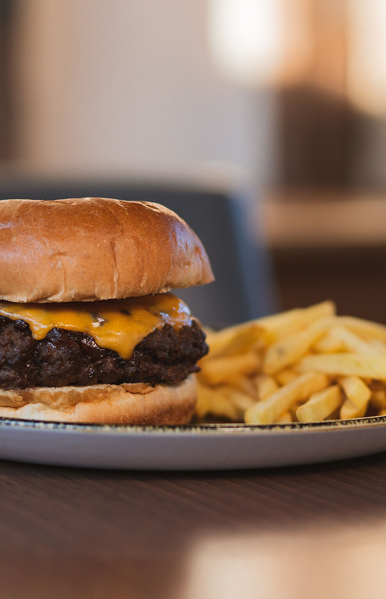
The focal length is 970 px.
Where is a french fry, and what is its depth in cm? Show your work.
Position in the image: (285, 398)
Endpoints: (246, 422), (324, 375)
Size in pixels = sqrt((324 - 246)^2 + (422 - 375)^2) = 91 px
Physical size ≈ 4.6 cm
Depth = focal length * physical size / size in pixels = 970 * 4.6 / 91 = 49.0 cm
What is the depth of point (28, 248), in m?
0.458
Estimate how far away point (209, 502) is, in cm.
39.6
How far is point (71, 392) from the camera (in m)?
0.468
